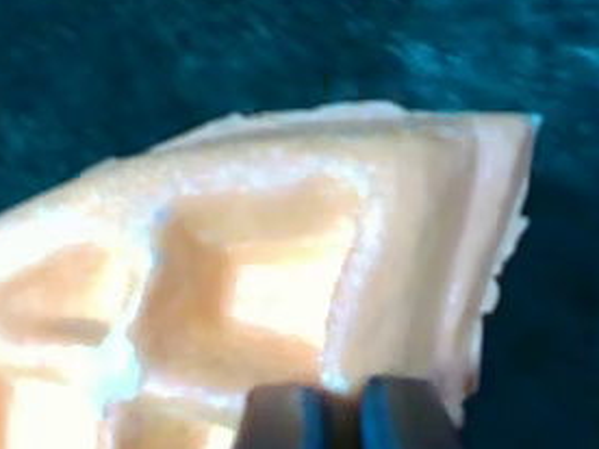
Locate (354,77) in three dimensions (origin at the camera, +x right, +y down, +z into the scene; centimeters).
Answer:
(0.9, -2.4, 21.2)

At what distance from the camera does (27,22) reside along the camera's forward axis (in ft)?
0.69

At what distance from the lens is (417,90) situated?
213 millimetres

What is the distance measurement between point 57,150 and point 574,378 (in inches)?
3.58

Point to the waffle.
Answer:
(74,382)

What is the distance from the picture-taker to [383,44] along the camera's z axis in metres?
0.21

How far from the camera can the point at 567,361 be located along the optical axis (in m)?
0.22

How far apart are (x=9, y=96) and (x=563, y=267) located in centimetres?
9.3

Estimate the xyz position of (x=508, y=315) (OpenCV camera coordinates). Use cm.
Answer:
(3.4, 1.5, 21.6)

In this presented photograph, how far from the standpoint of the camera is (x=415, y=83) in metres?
0.21

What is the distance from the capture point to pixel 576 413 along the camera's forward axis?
0.713ft

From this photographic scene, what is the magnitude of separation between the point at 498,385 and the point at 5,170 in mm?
86

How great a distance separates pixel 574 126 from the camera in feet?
0.70

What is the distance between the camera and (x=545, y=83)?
21.4 centimetres
